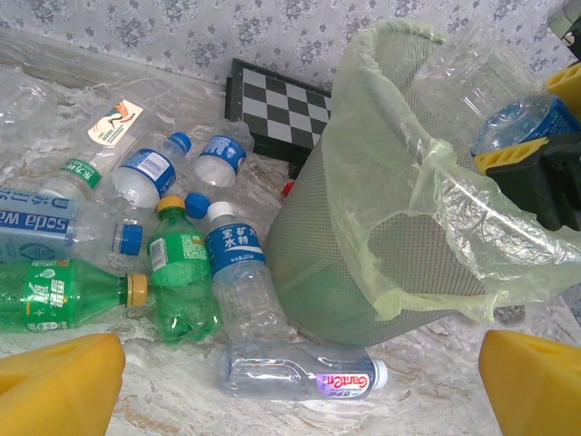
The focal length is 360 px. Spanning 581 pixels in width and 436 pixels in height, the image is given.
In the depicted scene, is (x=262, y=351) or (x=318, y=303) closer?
(x=262, y=351)

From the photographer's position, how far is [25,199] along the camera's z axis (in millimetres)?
321

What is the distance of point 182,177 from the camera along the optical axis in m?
0.448

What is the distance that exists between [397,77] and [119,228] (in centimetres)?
32.9

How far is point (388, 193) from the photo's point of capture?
215 millimetres

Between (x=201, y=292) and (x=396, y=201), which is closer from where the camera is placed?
(x=396, y=201)

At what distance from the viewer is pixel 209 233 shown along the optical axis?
39.5 cm

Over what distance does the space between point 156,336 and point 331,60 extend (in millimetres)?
545

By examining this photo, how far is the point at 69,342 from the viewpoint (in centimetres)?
8.4

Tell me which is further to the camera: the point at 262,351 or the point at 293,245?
the point at 293,245

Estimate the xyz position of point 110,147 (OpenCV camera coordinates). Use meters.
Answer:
(-0.204, -0.078, 0.391)

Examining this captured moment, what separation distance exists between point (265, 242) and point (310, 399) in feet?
0.653

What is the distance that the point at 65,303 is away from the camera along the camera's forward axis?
0.289 m

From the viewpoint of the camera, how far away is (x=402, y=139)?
205 millimetres

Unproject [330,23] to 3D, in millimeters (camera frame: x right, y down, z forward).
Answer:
(61, -329, 595)

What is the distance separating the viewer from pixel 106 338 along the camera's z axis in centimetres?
8.7

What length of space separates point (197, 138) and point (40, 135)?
19.5 cm
